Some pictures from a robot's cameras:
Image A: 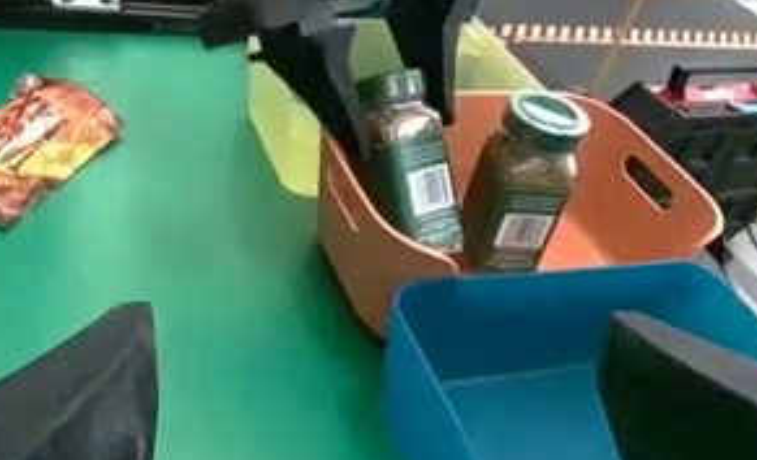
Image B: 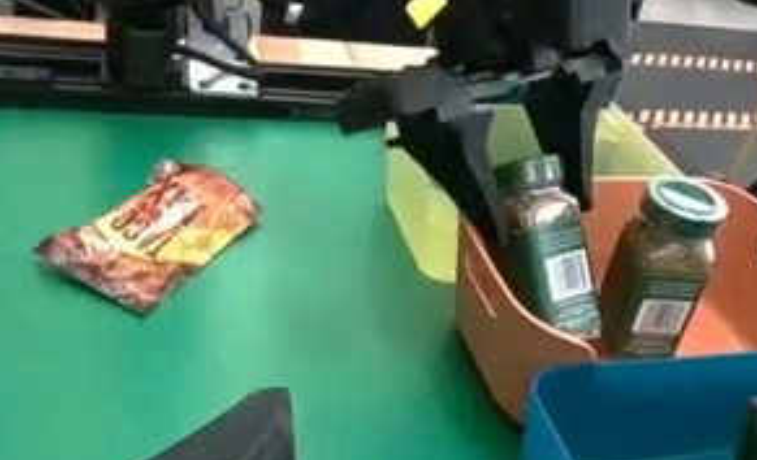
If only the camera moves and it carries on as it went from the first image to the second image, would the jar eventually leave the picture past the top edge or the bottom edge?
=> The bottom edge.
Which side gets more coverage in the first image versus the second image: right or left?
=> Right.
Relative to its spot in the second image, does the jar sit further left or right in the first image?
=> Left.
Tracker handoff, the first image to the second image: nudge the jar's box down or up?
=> Down.
